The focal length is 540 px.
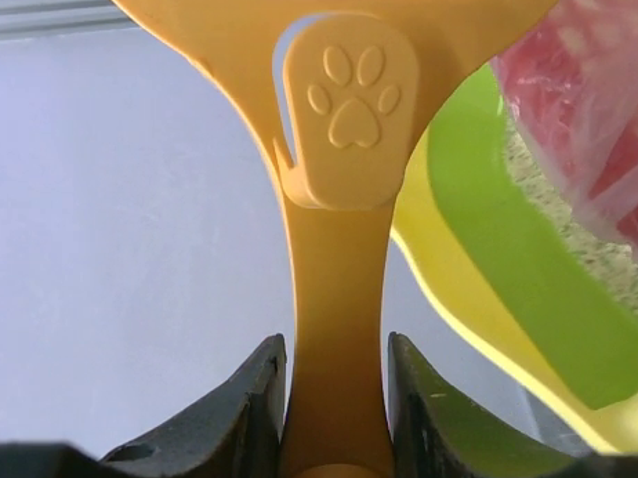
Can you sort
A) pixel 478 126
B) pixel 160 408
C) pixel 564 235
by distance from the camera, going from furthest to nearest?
pixel 160 408 → pixel 478 126 → pixel 564 235

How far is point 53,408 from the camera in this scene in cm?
54.0

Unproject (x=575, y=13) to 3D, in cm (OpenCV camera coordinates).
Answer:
(6.2, -5.5, 13.1)

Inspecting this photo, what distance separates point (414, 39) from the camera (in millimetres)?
95

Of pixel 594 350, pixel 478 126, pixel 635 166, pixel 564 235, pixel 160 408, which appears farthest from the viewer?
pixel 160 408

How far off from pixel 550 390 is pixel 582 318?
0.339 feet

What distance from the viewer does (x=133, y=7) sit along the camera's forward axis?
0.094m

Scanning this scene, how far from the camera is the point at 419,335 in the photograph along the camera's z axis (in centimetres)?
62.9

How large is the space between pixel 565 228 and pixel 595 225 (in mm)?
355

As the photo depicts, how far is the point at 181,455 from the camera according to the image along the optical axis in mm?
70

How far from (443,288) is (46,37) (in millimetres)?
549

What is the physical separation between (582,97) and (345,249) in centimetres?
6.8

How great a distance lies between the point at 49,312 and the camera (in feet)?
1.857

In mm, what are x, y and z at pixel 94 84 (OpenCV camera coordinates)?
(-258, -176, 648)

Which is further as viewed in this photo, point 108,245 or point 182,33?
point 108,245

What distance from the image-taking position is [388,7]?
93mm

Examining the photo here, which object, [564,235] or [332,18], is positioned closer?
[332,18]

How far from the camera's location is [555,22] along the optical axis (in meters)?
0.132

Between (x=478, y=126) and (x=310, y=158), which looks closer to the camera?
(x=310, y=158)

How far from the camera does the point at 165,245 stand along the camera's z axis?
0.609 metres

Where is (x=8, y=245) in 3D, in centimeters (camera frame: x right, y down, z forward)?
(-32.2, 0.7, 57.8)

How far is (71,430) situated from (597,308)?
19.71 inches

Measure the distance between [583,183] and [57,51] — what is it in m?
0.672
